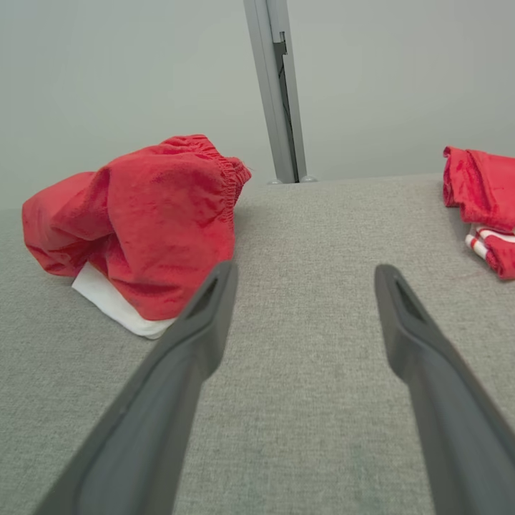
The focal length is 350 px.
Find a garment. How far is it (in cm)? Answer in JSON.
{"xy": [131, 219], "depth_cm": 19.9}
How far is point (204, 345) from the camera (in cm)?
8.0
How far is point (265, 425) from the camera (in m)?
0.171
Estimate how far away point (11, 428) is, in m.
0.184
